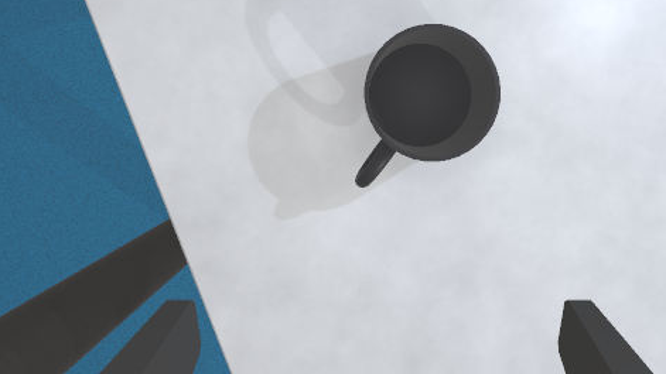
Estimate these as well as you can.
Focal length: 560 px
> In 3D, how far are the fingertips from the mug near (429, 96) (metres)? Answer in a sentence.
Distance from the claw tips to the mug near (429, 96) is estimated at 0.312 metres.
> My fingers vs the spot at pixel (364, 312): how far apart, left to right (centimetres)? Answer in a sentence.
The TCP must translate sideways to align with the spot at pixel (364, 312), by 2.2 centimetres to the left.
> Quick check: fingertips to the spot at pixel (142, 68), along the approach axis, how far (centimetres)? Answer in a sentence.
The gripper's remaining advance to be level with the spot at pixel (142, 68) is 31.1 centimetres.
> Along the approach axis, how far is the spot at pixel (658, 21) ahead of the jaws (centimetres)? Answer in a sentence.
The approach-axis offset between the TCP and the spot at pixel (658, 21) is 33.7 centimetres.
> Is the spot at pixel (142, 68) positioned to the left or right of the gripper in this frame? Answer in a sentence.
Relative to the end effector, the spot at pixel (142, 68) falls on the left.
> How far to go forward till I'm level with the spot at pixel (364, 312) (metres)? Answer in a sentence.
Looking down the gripper's axis, the fingertips are behind the spot at pixel (364, 312) by 0.260 metres.
